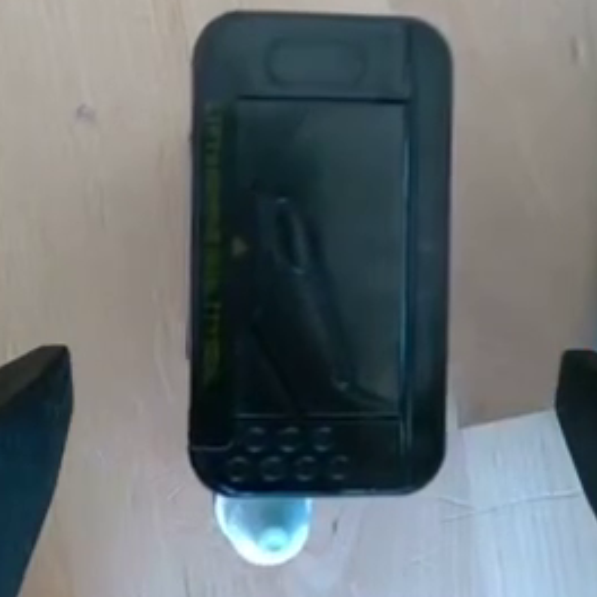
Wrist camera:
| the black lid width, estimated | 2.9 cm |
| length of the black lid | 5.5 cm |
